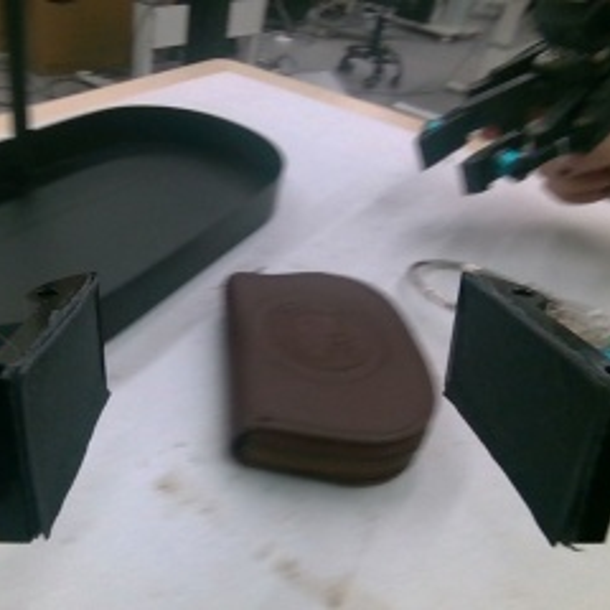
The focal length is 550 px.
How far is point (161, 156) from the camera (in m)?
0.430
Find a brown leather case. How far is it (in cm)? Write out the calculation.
Location: (329, 369)
Edges: (232, 378), (428, 378)
Size in pixels = 428 - 232 = 196 px
Physical size: about 8.2 cm
Depth = focal length * physical size / size in pixels = 550 * 8.2 / 196 = 23.0 cm
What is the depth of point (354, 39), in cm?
361.0
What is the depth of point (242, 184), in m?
0.410
